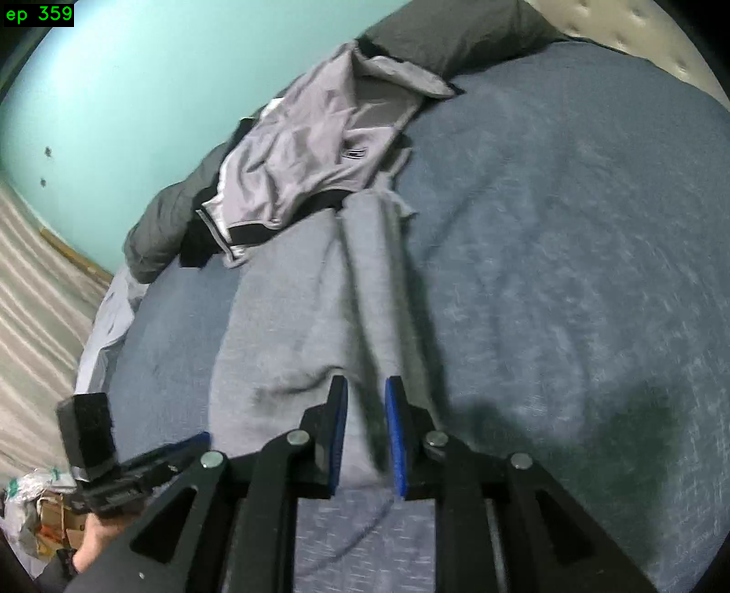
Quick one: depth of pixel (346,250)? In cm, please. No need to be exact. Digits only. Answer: 28
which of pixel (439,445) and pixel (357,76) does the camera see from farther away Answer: pixel (357,76)
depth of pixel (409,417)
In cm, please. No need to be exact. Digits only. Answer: 9
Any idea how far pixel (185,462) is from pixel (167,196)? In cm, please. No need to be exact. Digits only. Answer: 110
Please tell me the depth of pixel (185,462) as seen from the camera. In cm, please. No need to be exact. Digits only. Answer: 19
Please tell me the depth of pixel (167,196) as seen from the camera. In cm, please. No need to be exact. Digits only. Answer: 85
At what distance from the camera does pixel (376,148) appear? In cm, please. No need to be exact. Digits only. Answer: 38
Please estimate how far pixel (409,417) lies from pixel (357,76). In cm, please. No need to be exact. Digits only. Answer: 59
